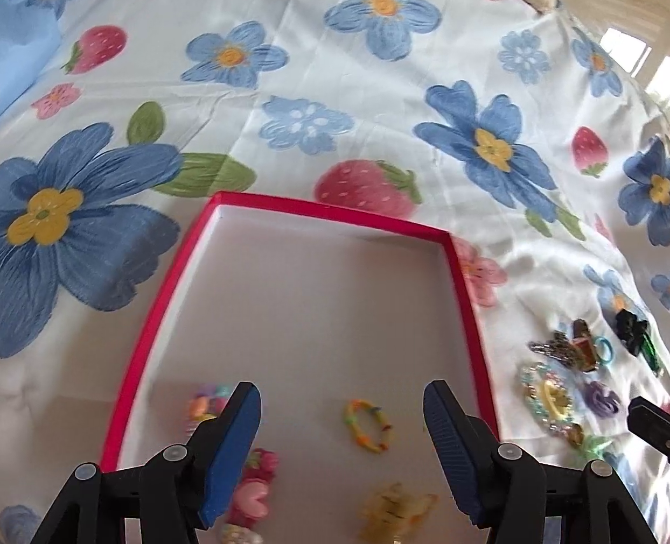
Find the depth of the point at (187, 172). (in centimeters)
approximately 29.8 cm

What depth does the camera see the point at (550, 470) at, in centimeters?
approximately 6.0 cm

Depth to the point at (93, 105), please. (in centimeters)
approximately 30.8 cm

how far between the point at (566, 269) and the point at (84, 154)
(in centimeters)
approximately 60.0 cm

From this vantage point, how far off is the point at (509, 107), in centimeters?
approximately 48.8 cm

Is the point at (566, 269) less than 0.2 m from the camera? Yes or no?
no

